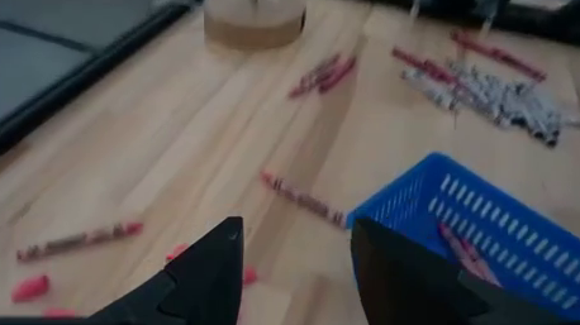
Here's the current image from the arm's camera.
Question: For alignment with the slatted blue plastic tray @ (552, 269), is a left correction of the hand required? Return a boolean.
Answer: false

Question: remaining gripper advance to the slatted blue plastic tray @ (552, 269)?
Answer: Approx. 14.6 cm.

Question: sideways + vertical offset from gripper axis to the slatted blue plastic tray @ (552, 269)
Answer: Right: 18.9 cm / down: 10.9 cm.

